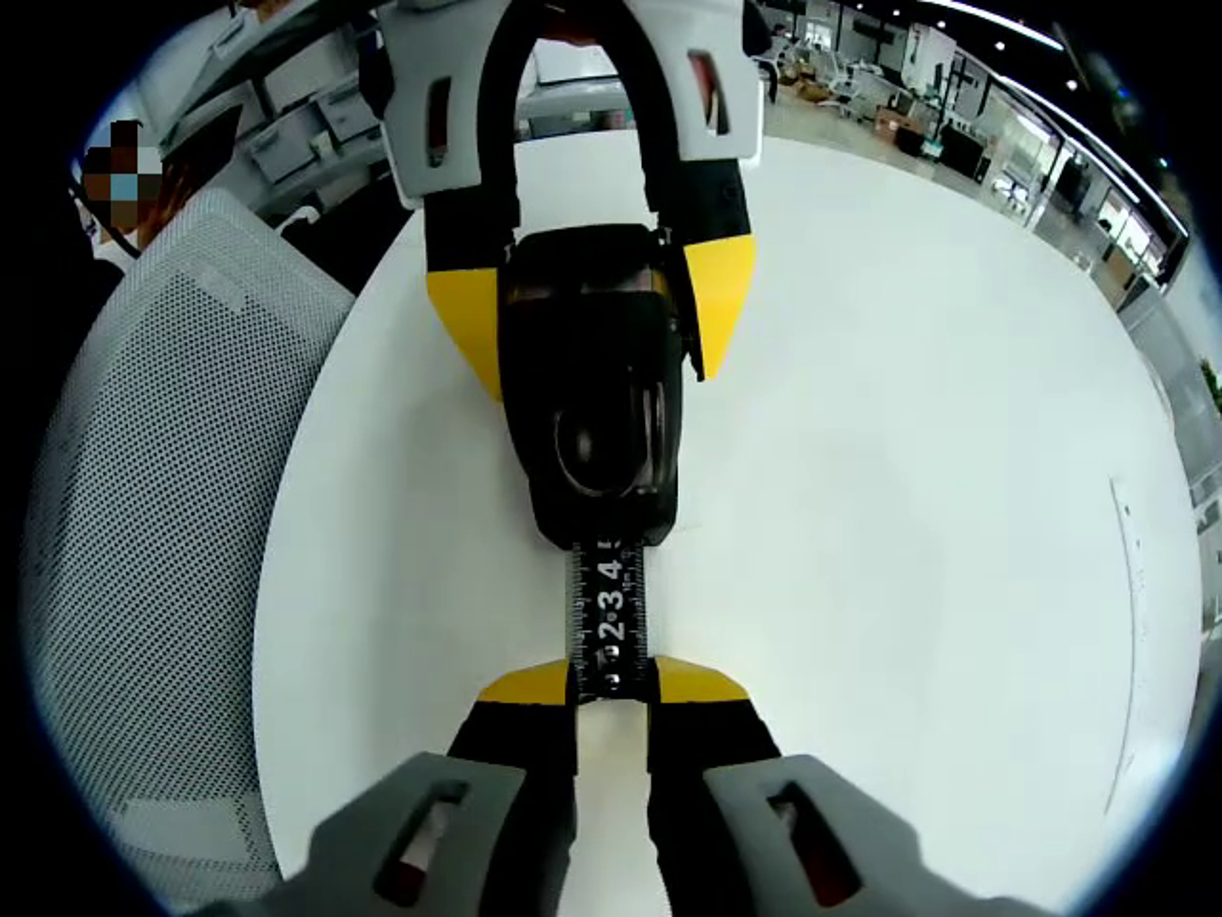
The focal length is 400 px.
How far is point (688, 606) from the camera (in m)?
0.133
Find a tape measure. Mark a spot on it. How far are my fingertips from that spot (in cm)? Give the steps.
Where the fingertips would meet: pixel (629, 657), depth ≈ 12.5 cm
Tape measure: pixel (608, 644), depth ≈ 11.2 cm
Forward = object depth - fingertip depth = 11.2 - 12.5 = -1.3 cm
Right of the fingertips ≈ -0.7 cm
Down from the fingertips ≈ -1.1 cm
Straight-line distance = √(forward² + right² + down²) = √((-1.3)² + (-0.7)² + (-1.1)²) = 1.8 cm
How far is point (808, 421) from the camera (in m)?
0.161
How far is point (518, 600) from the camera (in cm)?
13.7
